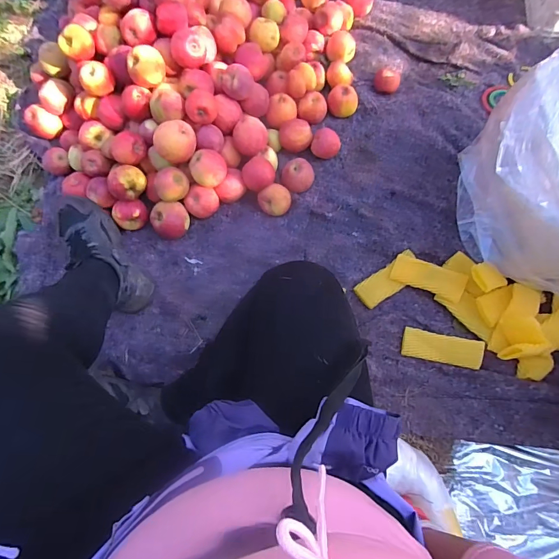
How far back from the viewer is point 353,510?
0.39 m

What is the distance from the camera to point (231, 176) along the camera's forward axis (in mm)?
904

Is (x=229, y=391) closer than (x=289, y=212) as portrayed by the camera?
Yes

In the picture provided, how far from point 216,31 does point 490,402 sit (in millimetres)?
1055

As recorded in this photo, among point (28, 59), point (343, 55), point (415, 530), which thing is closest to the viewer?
point (415, 530)

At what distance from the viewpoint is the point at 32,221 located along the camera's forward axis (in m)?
0.98

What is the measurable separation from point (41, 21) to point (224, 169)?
88.5 centimetres

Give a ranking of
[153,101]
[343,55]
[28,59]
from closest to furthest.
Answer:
[153,101] < [343,55] < [28,59]

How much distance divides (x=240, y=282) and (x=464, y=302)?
492mm

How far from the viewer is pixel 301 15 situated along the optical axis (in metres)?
1.05

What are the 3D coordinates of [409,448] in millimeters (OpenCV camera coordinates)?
(226, 293, 681)

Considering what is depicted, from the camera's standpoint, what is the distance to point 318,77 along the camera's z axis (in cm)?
101.6

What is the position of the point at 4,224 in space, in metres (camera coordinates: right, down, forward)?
(-0.690, -0.139, 0.986)

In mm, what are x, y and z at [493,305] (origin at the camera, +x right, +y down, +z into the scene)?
(439, 54, 808)

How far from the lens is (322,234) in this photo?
91.8cm

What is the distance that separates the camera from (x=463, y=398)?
805mm

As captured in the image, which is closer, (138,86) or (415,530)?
(415,530)

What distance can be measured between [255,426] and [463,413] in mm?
503

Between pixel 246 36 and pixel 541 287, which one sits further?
pixel 246 36

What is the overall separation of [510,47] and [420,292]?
76.4cm

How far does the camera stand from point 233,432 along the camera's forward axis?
1.649 feet

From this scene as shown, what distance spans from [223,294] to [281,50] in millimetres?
666

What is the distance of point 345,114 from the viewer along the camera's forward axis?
100.7cm
